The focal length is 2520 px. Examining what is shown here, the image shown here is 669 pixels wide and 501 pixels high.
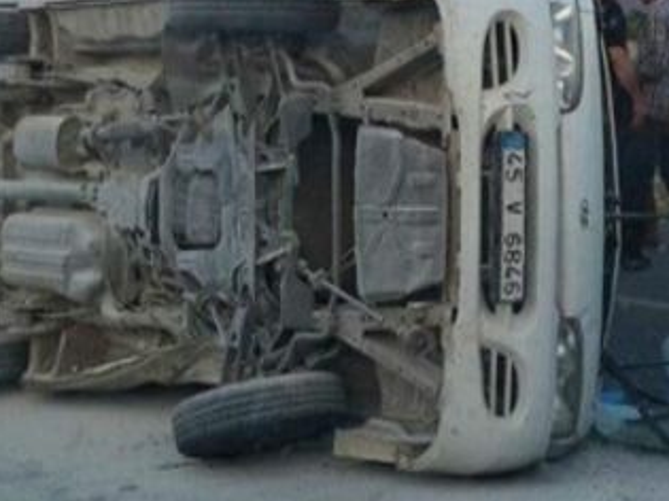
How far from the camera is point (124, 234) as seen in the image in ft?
33.0

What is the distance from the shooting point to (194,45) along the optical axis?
9429 millimetres

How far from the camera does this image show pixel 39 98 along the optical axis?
10944 millimetres

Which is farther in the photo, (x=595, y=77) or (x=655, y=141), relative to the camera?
(x=655, y=141)

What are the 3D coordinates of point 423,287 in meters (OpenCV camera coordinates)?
(0.31, 0.13, 8.65)

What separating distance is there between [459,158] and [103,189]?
2172 mm

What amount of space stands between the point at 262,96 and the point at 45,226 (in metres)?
1.51

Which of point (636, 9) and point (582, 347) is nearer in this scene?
point (582, 347)

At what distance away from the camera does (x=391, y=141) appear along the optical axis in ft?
28.5

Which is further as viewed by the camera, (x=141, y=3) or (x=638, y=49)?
(x=638, y=49)

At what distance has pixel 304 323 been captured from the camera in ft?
30.1

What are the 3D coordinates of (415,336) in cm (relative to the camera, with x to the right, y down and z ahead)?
(28, 30, 874)

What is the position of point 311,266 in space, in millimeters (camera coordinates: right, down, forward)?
(-85, 58, 9301)

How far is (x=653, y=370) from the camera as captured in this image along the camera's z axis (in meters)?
10.9

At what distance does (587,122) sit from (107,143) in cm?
222

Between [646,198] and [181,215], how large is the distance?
20.0 feet

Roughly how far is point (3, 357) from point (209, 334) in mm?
1508

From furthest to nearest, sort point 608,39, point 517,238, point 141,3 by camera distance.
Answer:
1. point 608,39
2. point 141,3
3. point 517,238

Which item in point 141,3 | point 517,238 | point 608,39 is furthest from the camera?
point 608,39

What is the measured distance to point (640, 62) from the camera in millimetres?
15470

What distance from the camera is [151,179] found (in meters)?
9.71

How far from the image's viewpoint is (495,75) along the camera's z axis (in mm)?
8466

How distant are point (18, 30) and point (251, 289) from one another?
2.20 meters
